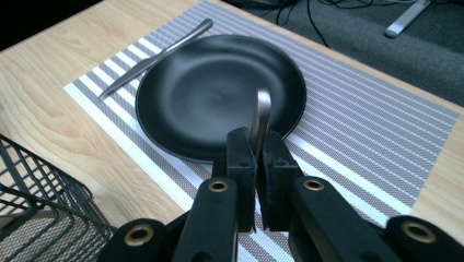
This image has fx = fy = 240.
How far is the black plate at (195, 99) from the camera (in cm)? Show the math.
Real size ≈ 20.8 cm
Opposite edges: (140, 124), (296, 68)
Apparent size = √((296 − 140)² + (124 − 68)²) = 166 px
Depth = focal length × real size / apparent size = 240 × 20.8 / 166 = 30.1 cm
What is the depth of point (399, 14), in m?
1.460
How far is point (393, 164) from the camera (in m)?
0.258
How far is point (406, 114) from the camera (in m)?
0.292
